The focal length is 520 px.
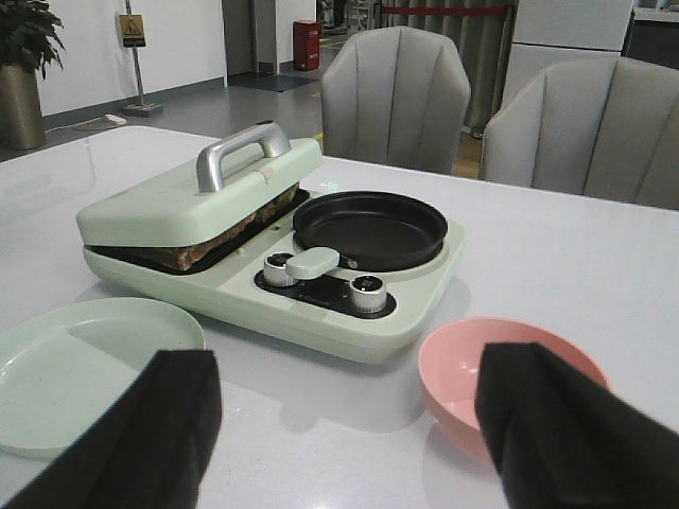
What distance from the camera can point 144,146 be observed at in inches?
40.57

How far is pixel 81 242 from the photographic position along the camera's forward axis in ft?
2.179

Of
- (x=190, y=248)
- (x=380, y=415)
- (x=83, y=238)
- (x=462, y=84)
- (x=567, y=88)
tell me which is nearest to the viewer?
(x=380, y=415)

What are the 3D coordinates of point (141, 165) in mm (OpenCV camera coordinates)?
(-345, -135, 929)

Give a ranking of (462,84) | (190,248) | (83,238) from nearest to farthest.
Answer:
(190,248) → (83,238) → (462,84)

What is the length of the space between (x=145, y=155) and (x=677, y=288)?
0.866 metres

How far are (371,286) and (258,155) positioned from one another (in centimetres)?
23.7

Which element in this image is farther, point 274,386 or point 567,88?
point 567,88

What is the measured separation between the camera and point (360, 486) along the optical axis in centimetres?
35.8

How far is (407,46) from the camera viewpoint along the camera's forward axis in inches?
69.10

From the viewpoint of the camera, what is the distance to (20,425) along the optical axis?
390 mm

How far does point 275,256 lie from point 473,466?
0.235m

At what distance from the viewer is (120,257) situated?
0.511 meters

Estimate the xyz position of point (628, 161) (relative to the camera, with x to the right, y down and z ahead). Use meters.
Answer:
(0.659, -0.182, 1.190)

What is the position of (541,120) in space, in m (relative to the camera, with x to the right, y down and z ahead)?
(0.488, -0.290, 1.252)

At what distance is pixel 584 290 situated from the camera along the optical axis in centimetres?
59.2

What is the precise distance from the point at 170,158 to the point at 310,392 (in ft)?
2.188

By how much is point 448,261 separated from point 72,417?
1.155 feet

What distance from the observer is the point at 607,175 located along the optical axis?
48.15 inches

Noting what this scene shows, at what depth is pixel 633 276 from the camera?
2.049 feet

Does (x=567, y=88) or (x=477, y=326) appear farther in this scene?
(x=567, y=88)

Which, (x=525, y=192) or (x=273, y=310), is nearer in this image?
(x=273, y=310)

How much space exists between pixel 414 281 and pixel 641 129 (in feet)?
3.140
